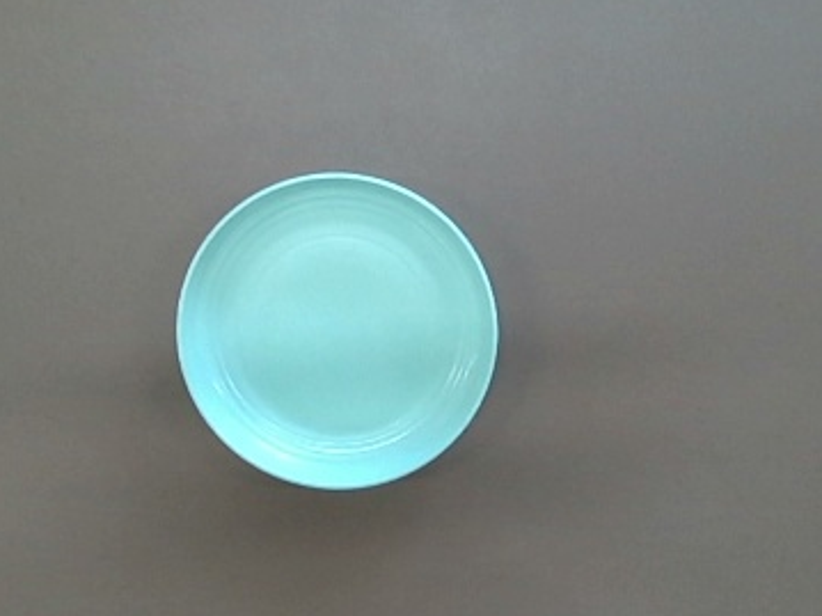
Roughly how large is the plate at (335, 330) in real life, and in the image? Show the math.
Actual size: about 19.7 cm
Edges: (224, 219), (450, 444)
Apparent size = sqrt((450 - 224)^2 + (444 - 219)^2) = 319 px
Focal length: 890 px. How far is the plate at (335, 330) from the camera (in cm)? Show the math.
Depth = focal length * actual size / apparent size = 890 * 19.7 / 319 = 55.0 cm
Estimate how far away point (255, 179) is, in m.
0.557
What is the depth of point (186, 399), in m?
0.583
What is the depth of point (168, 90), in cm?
54.8
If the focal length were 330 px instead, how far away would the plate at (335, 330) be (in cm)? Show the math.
Depth = focal length * actual size / apparent size = 330 * 19.7 / 319 = 20.4 cm
